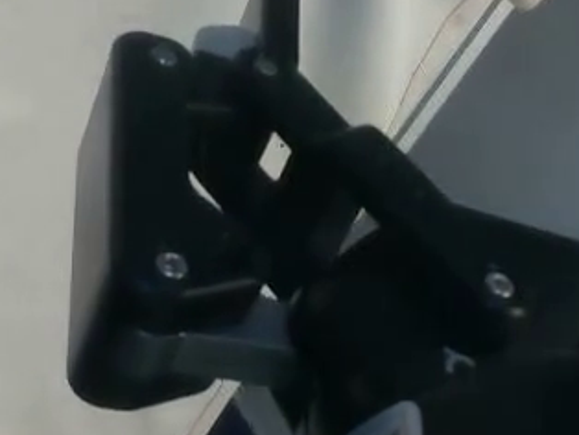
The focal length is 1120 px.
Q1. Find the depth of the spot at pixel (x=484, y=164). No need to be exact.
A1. ~150 centimetres.

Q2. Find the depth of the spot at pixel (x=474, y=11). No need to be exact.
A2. ~76 centimetres.

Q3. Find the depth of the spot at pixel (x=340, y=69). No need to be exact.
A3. ~71 centimetres.

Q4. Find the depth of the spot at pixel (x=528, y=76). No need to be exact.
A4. ~147 centimetres.

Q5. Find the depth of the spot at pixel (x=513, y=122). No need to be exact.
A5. ~148 centimetres.

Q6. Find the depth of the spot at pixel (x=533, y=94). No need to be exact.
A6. ~146 centimetres.

